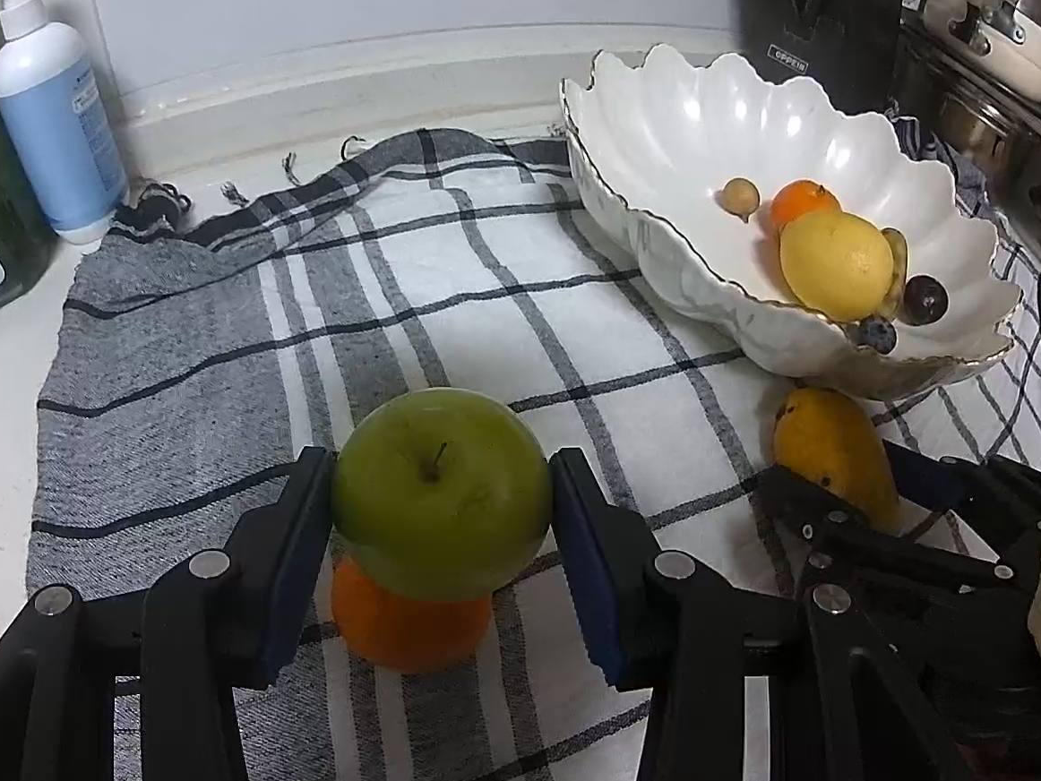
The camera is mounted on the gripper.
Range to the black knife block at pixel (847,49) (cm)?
31.0 cm
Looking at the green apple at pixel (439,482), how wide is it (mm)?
44 mm
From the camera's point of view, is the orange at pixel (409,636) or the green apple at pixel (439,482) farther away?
the orange
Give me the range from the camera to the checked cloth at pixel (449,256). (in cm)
27.5 cm
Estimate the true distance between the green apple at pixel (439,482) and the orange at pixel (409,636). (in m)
0.058 m
